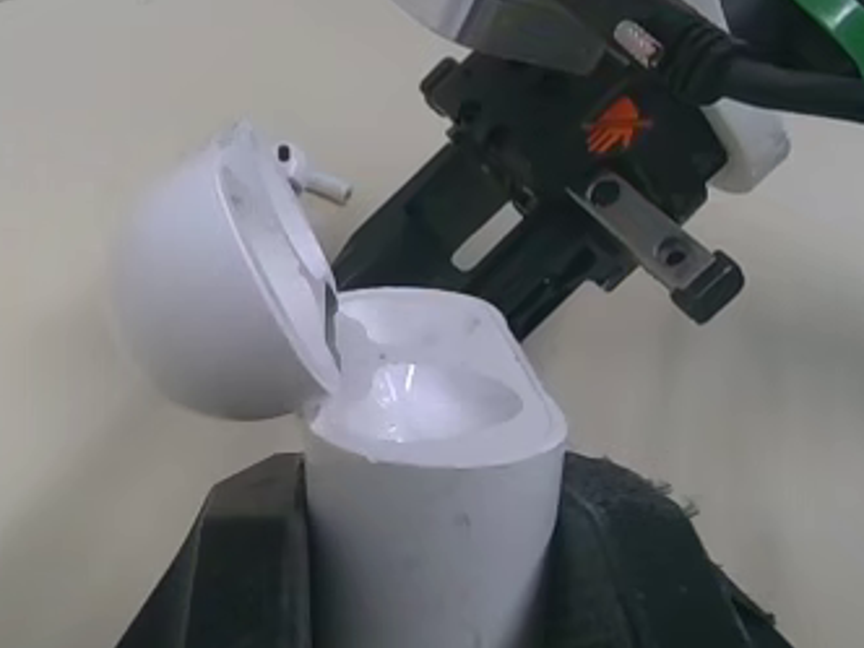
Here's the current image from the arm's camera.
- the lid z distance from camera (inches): 3
